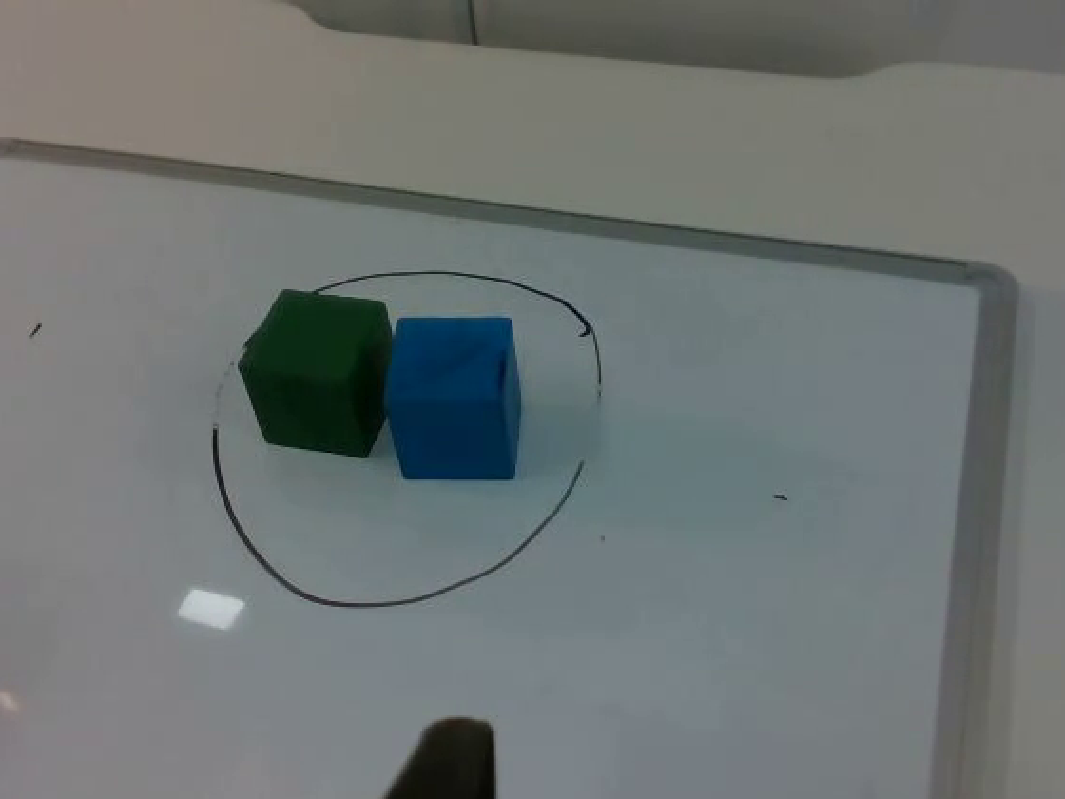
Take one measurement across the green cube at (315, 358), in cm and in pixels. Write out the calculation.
Real span ≈ 6.7 cm
Endpoints: (305, 448), (323, 295)
Span in pixels = sqrt((323 - 305)^2 + (448 - 295)^2) = 154 px
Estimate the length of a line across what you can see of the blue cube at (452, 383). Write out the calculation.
Real span ≈ 6.7 cm
Endpoints: (452, 318), (452, 478)
Span in pixels = 478 - 318 = 160 px
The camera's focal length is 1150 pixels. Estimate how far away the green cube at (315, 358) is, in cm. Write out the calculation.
Distance = focal length * real span / span in pixels = 1150 * 6.7 / 154 = 50.0 cm
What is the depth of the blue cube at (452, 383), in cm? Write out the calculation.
Distance = focal length * real span / span in pixels = 1150 * 6.7 / 160 = 48.2 cm
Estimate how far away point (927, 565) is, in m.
0.45
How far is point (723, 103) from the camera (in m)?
0.69
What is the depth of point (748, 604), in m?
0.45
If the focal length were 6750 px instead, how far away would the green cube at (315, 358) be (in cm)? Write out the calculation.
Distance = focal length * real span / span in pixels = 6750 * 6.7 / 154 = 293.7 cm
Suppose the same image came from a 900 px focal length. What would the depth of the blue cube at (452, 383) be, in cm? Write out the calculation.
Distance = focal length * real span / span in pixels = 900 * 6.7 / 160 = 37.7 cm
